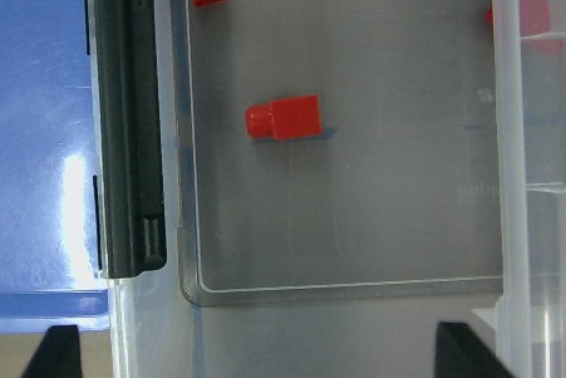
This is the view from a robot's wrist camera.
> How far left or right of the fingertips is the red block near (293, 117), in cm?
From here, 4.7 cm right.
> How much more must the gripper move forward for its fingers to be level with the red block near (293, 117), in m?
Still 0.299 m.
